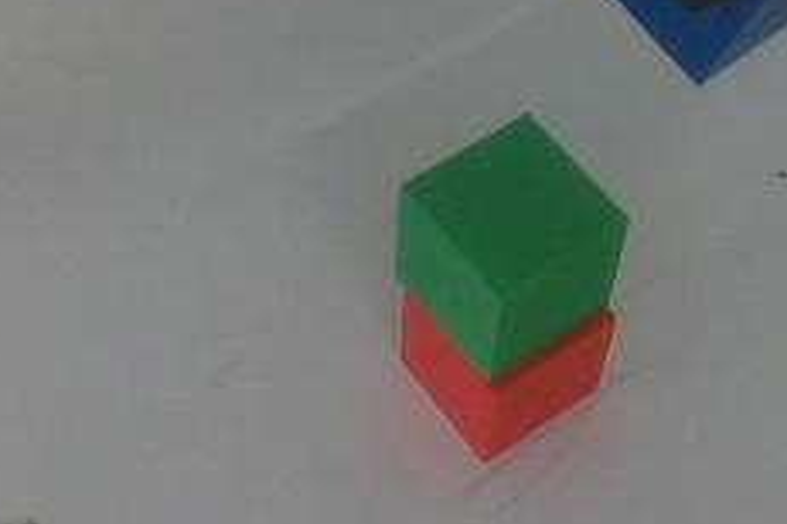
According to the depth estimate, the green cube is 45 cm from the camera.
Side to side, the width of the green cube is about 7 cm.
